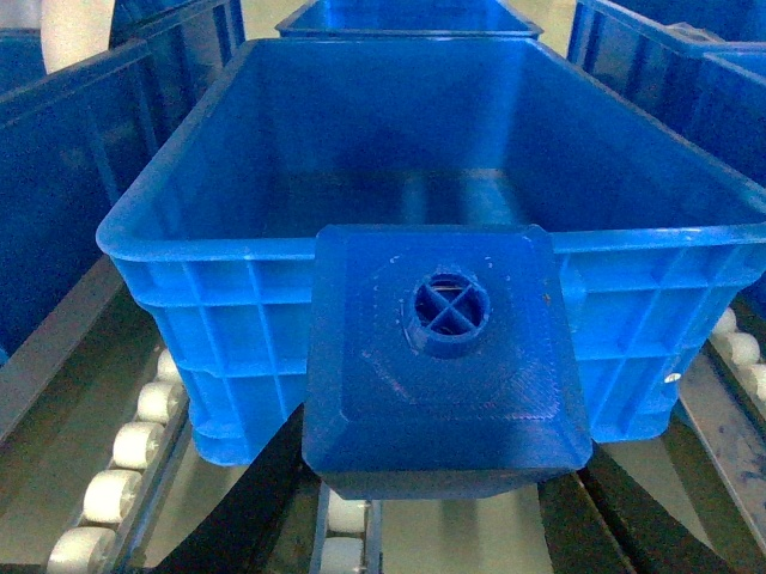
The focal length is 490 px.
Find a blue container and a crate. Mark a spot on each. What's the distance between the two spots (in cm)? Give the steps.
Blue container: at (445, 394), depth: about 6.7 cm
Crate: at (323, 18), depth: about 81.9 cm
Offset in the image plane: about 50.2 cm
Depth offset = 81.9 - 6.7 = 75.2 cm
Straight-line distance = sqrt(offset in the image plane^2 + depth offset^2) = sqrt(50.2^2 + 75.2^2) = 90.4 cm
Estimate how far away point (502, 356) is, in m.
0.070
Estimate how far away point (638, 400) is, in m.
0.283
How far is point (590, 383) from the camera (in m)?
0.273
